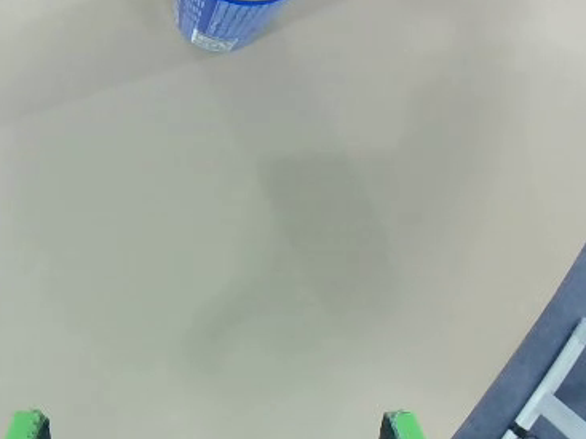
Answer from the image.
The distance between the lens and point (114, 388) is 343 millimeters.
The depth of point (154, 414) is 351 millimeters.
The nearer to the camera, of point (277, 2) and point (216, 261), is point (277, 2).
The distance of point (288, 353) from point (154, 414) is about 96 millimeters.
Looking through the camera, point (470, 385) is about 396 millimeters away.
